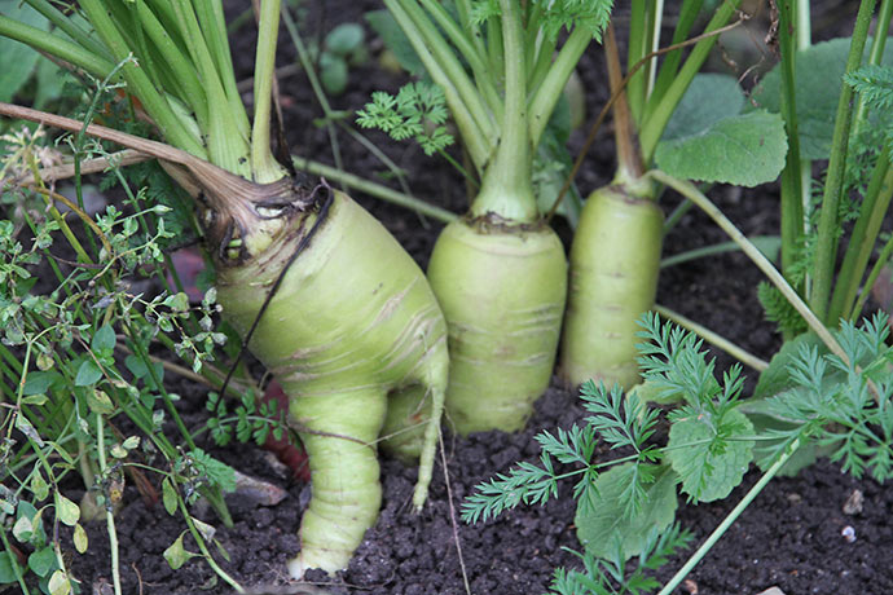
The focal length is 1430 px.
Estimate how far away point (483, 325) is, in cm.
64.1
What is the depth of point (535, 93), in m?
0.632
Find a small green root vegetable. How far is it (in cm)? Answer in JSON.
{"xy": [342, 360], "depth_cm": 60.8}
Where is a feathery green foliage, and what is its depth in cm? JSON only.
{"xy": [410, 115], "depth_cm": 61.7}
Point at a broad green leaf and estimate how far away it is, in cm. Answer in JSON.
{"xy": [729, 150], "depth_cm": 60.9}
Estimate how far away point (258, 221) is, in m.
0.589
